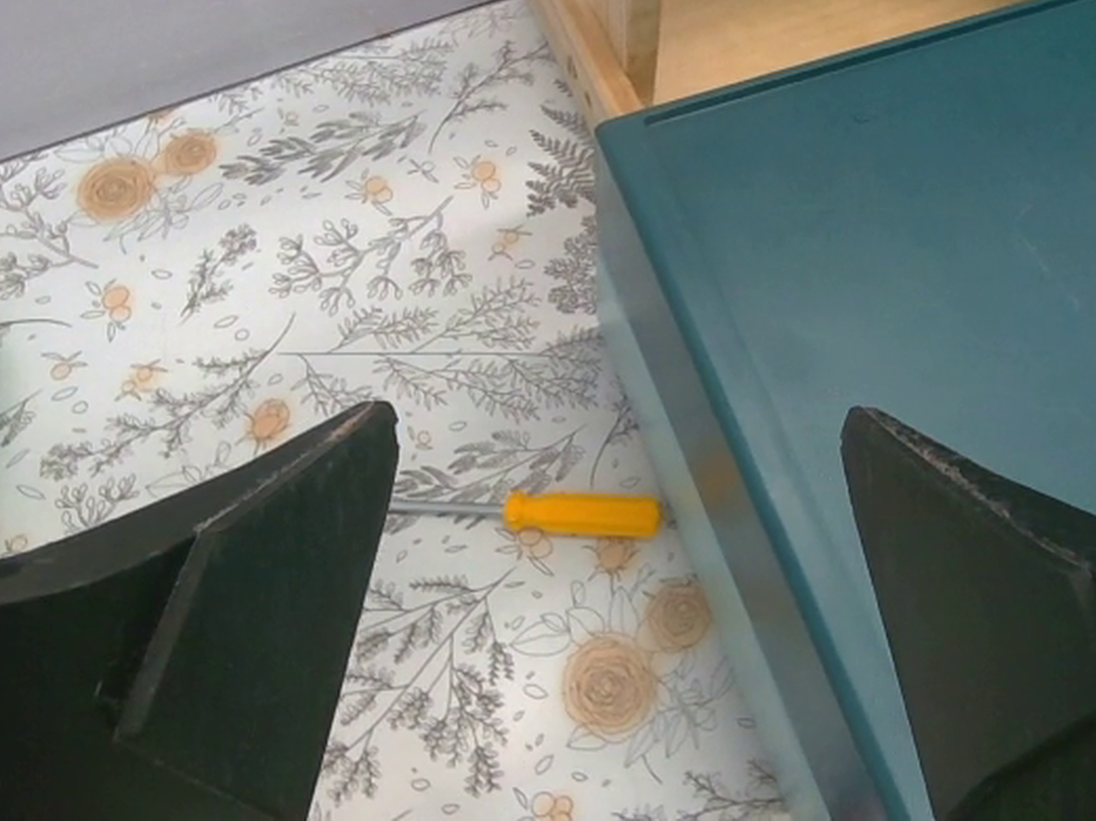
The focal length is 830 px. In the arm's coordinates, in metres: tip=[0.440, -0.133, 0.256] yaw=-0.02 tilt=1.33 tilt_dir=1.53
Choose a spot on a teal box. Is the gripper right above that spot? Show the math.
Teal box: at (979, 299)
Where the gripper would land: (597, 597)
Error right in the picture ~ 0.109 m
Error up in the picture ~ 0.063 m
Picture right, in the arm's axes = (cos(yaw), sin(yaw)) = (cos(-0.02), sin(-0.02)) = (1.000, -0.020)
Picture up, in the arm's axes = (-sin(yaw), cos(yaw)) = (0.020, 1.000)
Move = error right * picture right + error up * picture up = 0.109 * (1.000, -0.020) + 0.063 * (0.020, 1.000) = (0.110, 0.061) m
Target = tip + move = (0.440, -0.133) + (0.110, 0.061) = (0.550, -0.072) m
Length of the move = sqrt(0.110**2 + 0.061**2) = 0.126 m
Lined up (within 0.02 m)? 0.126 >= 0.02, so no
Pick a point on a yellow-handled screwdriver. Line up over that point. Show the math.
Yellow-handled screwdriver: at (580, 513)
Where the gripper would land: (597, 597)
Error right in the picture ~ -0.009 m
Error up in the picture ~ 0.033 m
Picture right, in the arm's axes = (cos(yaw), sin(yaw)) = (cos(-0.02), sin(-0.02)) = (1.000, -0.020)
Picture up, in the arm's axes = (-sin(yaw), cos(yaw)) = (0.020, 1.000)
Move = error right * picture right + error up * picture up = -0.009 * (1.000, -0.020) + 0.033 * (0.020, 1.000) = (-0.008, 0.033) m
Target = tip + move = (0.440, -0.133) + (-0.008, 0.033) = (0.432, -0.100) m
Length of the move = sqrt((-0.008)**2 + 0.033**2) = 0.034 m
Lined up before the move (within 0.02 m)? 0.034 >= 0.02, so no
